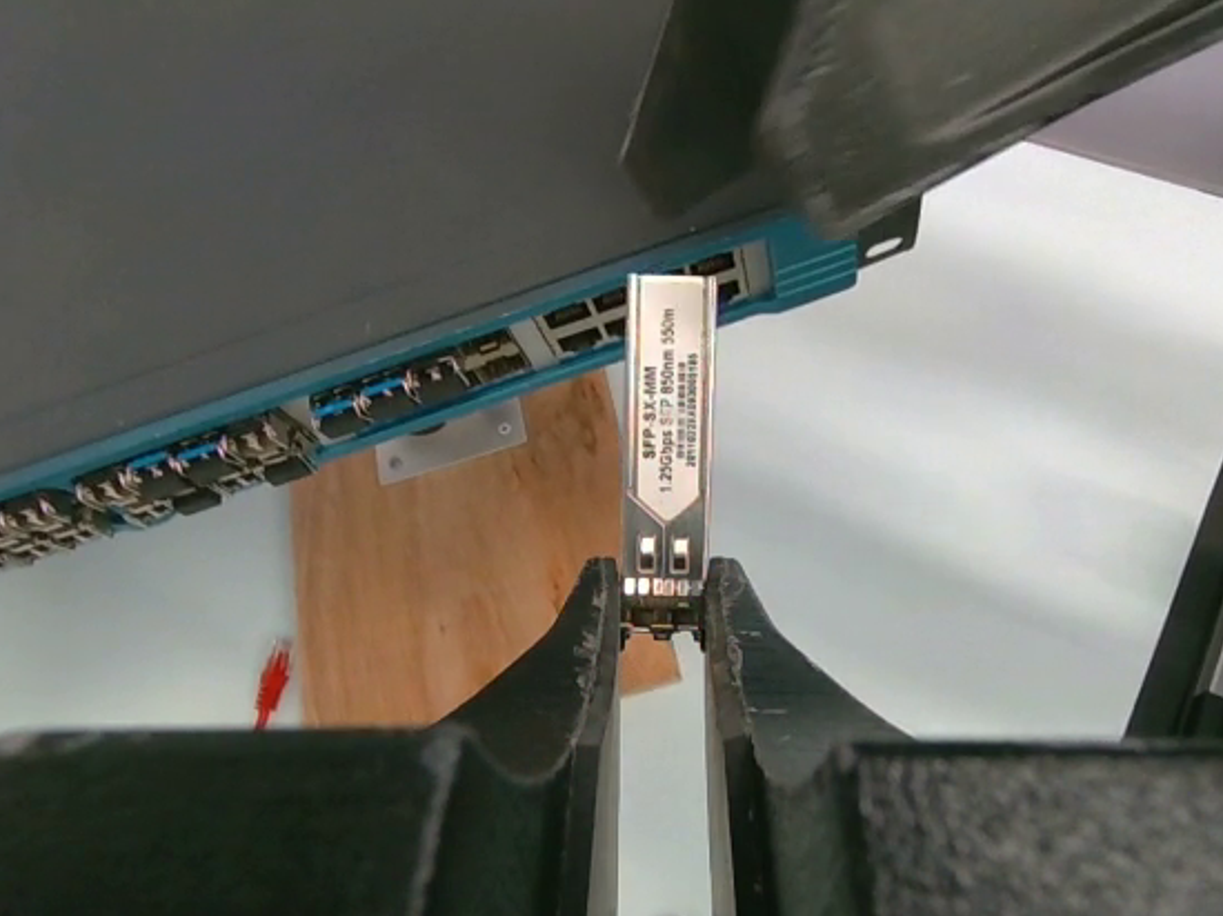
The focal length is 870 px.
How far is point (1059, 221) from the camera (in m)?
0.580
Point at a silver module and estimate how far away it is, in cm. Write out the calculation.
Location: (668, 305)
Edge pixels: (664, 634), (673, 277)
Size in pixels = sqrt((673 - 664)^2 + (634 - 277)^2) = 357 px
Physical size ≈ 5.4 cm
Depth = focal length * physical size / size in pixels = 870 * 5.4 / 357 = 13.2 cm
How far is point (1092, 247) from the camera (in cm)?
56.9
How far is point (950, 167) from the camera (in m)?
0.079
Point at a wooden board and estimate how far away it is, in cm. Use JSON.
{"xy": [432, 576], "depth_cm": 52.7}
